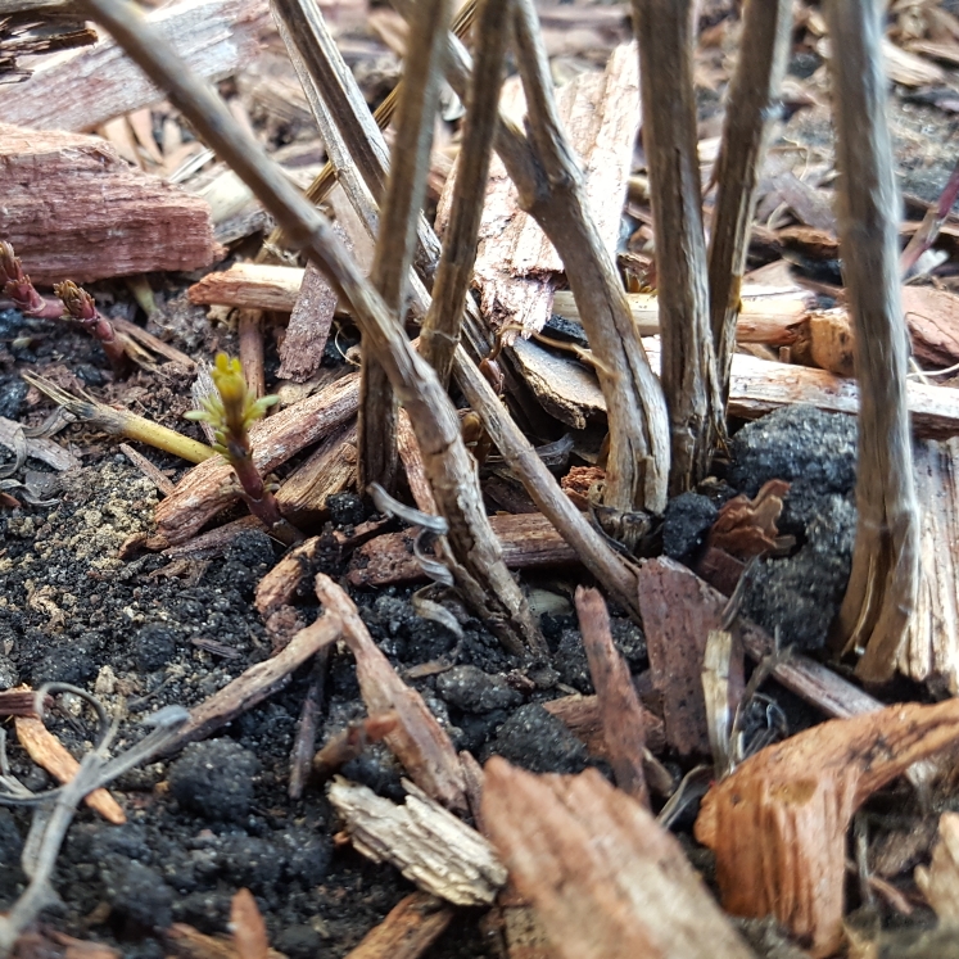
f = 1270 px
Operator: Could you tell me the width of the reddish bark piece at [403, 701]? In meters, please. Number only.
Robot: 0.008
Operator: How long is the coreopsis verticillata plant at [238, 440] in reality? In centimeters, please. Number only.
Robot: 3.2
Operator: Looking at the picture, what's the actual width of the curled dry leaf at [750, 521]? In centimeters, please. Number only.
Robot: 1.1
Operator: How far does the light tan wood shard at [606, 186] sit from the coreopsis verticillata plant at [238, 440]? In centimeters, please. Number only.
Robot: 11.1
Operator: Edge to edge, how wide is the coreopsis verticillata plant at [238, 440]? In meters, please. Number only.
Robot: 0.013
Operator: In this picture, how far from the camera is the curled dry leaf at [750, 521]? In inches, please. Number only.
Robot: 8.4
